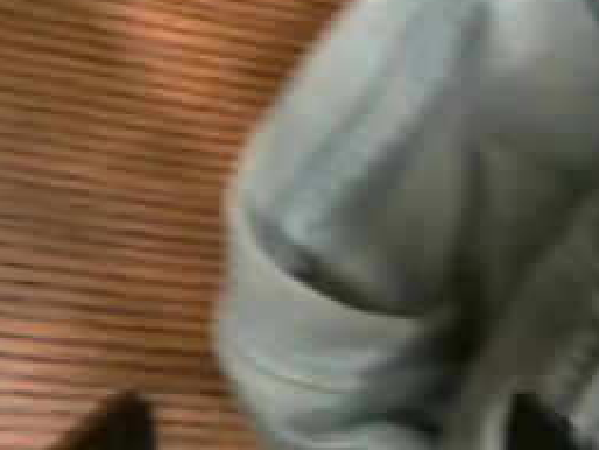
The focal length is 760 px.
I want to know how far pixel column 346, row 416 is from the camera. 4.6 inches
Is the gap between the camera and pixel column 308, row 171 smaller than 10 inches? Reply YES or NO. YES
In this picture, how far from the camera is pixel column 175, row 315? 4.8 inches
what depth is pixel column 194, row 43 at 4.4 inches
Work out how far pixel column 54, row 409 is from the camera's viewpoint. 4.8 inches
